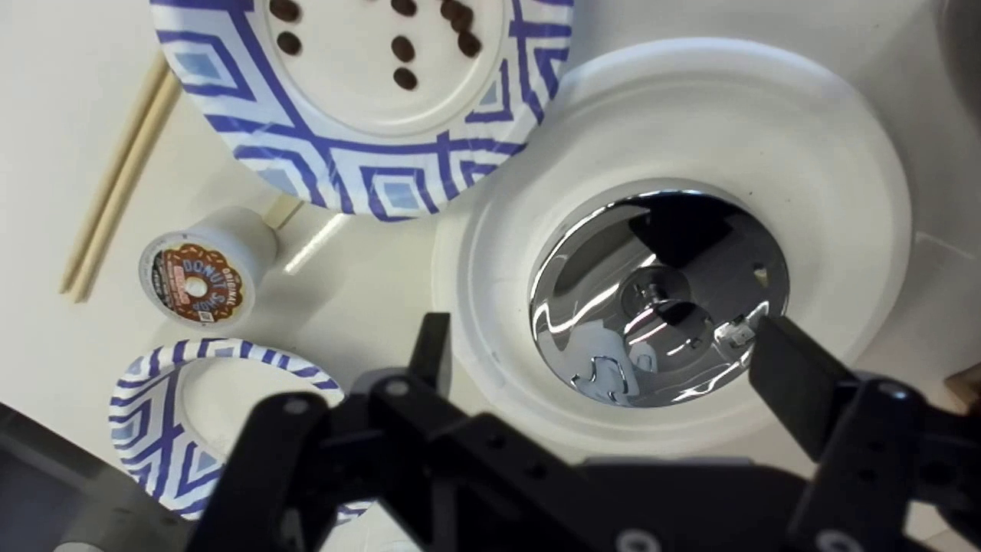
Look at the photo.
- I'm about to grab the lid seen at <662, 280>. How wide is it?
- about 12.6 cm
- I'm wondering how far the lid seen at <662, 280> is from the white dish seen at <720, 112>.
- about 8.1 cm
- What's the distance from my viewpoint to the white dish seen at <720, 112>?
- about 24.5 cm
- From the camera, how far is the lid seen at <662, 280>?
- about 27.6 cm
